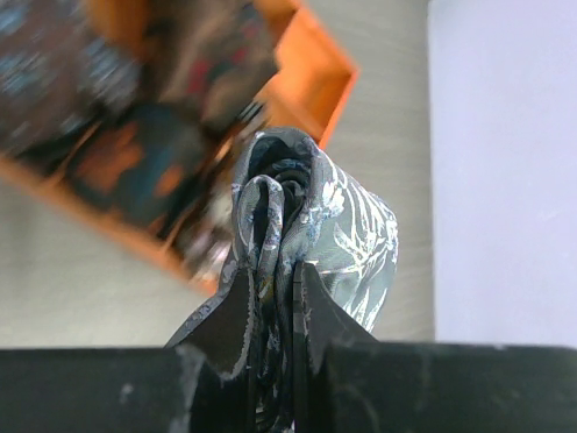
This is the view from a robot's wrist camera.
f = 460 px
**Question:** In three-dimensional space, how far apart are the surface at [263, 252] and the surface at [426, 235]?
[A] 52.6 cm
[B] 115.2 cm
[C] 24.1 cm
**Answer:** [A]

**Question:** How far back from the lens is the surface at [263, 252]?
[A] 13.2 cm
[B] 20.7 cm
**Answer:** [A]

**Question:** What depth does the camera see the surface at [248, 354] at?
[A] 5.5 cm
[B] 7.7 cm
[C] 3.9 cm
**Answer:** [B]

